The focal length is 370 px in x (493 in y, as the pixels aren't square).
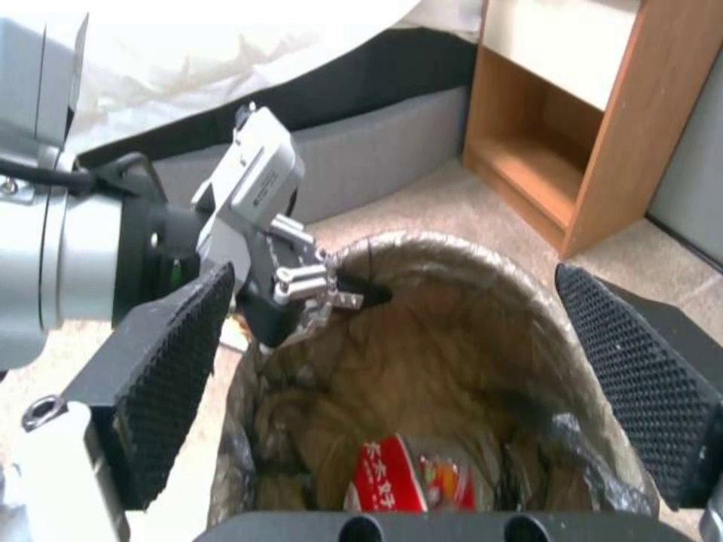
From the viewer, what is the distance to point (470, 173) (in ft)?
3.603

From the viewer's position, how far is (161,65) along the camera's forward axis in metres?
0.644

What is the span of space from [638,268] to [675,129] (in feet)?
0.836

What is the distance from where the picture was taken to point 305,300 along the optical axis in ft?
0.845

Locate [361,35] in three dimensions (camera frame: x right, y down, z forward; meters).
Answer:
(-0.001, -0.352, 0.736)

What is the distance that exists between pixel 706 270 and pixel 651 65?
433mm

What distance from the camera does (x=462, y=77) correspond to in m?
1.012

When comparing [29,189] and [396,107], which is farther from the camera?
[396,107]

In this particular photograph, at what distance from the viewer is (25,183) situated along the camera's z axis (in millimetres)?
196

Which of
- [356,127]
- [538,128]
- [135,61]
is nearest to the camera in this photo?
[135,61]

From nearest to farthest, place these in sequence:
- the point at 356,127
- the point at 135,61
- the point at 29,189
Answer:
the point at 29,189, the point at 135,61, the point at 356,127

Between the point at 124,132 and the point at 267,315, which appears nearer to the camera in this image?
the point at 267,315

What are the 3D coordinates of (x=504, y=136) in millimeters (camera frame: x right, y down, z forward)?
(435, -301, 1115)

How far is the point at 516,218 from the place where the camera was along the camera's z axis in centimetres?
97.4

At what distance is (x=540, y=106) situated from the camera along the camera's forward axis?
116.4 cm

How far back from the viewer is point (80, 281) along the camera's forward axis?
0.684 feet

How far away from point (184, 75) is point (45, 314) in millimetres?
566

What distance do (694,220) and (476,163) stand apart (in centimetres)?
54.1

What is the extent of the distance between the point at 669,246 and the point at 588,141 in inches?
12.18

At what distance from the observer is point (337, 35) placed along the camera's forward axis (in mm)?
714

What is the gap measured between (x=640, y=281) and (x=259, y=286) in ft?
3.030

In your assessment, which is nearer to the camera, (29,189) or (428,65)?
(29,189)

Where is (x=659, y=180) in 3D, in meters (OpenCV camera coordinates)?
(0.767, -0.169, 0.932)
